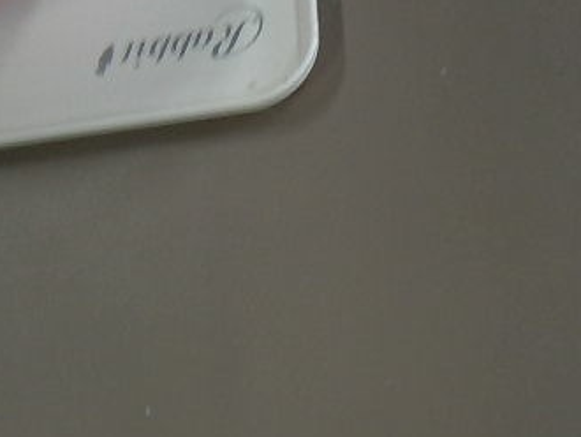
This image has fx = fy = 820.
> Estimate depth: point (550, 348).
314 mm
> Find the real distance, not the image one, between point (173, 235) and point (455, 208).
123 mm
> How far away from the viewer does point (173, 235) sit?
364 mm
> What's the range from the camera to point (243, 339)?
343 mm
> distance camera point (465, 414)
314 mm
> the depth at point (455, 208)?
340 mm
